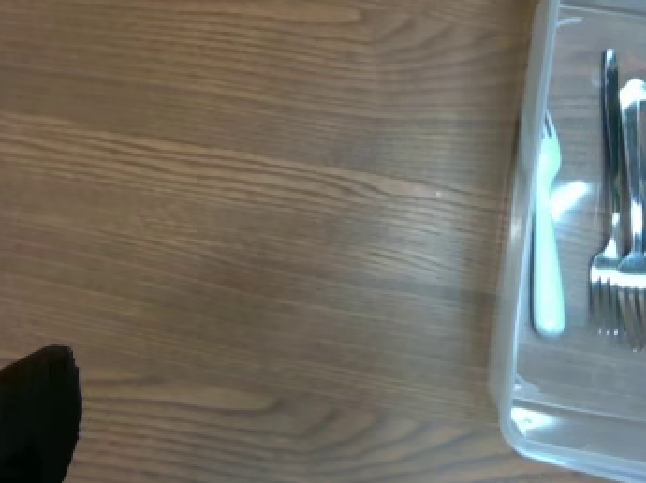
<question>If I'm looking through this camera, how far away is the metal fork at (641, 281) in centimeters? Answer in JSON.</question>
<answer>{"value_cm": 41.5}</answer>
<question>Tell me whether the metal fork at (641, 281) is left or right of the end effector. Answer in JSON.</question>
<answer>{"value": "right"}</answer>
